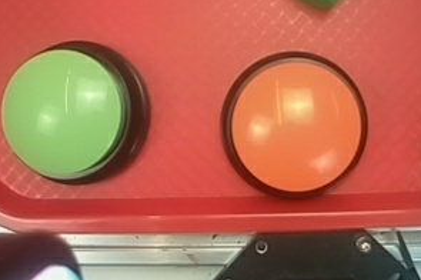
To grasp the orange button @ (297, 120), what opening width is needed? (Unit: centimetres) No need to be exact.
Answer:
Roughly 8 centimetres
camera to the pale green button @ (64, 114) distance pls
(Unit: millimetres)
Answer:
Roughly 259 millimetres
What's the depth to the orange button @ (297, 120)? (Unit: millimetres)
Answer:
Roughly 261 millimetres
